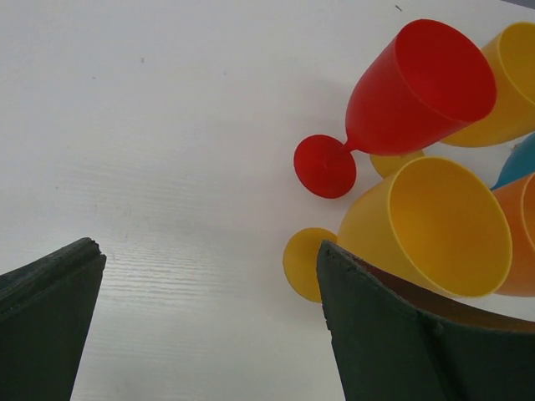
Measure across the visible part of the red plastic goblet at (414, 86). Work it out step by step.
Physical size ≈ 18.0 cm
Opposite edges: (295, 153), (480, 51)
Size in the image = √((480 − 295)² + (153 − 51)²) = 211 px
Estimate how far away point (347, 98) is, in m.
0.433
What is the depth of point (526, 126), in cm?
27.5
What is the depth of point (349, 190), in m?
0.394
